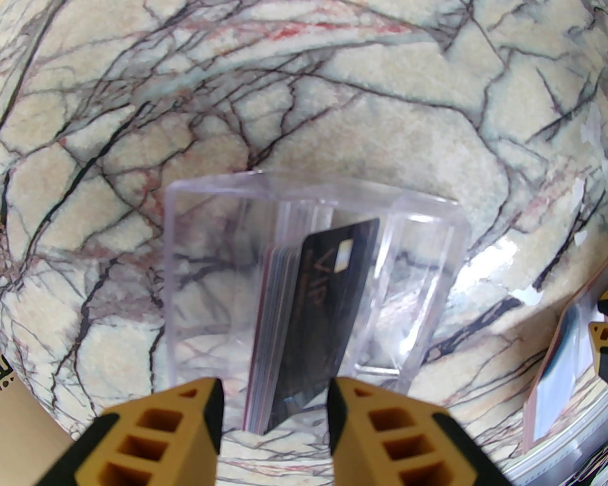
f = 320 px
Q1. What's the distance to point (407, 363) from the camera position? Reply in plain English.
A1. The camera is 163 millimetres from point (407, 363).

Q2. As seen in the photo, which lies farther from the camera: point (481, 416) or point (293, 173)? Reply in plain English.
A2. That's point (481, 416).

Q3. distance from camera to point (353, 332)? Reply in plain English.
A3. It's roughly 162 millimetres from the lens.

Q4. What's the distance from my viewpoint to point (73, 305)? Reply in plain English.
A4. Depth: 190 millimetres.

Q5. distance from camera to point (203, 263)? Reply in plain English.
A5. Its depth is about 163 millimetres.

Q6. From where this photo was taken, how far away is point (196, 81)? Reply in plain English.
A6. The depth is 138 millimetres.

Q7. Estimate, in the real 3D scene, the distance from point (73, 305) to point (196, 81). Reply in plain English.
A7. Somewhere around 175 millimetres.

